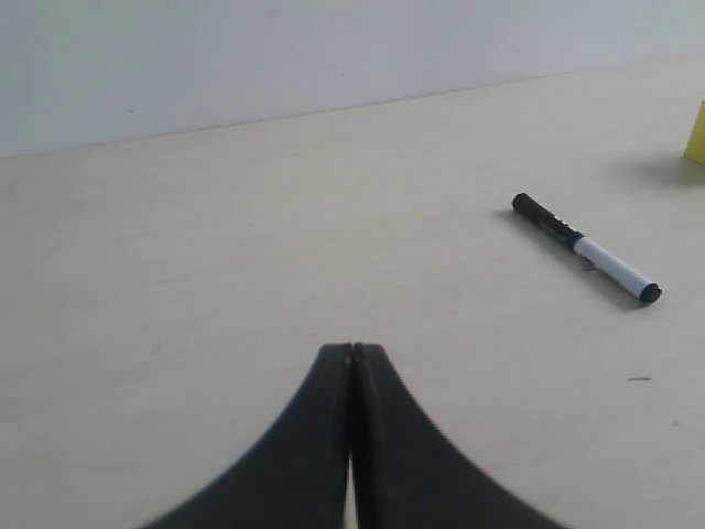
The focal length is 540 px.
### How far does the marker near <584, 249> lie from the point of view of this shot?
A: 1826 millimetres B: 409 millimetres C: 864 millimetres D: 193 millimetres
B

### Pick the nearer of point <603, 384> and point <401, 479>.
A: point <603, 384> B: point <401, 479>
B

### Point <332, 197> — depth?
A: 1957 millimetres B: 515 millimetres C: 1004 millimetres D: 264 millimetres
B

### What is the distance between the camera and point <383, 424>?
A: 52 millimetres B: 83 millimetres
B

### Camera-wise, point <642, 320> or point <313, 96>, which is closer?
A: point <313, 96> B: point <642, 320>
B

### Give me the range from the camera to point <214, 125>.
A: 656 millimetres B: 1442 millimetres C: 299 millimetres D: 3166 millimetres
A

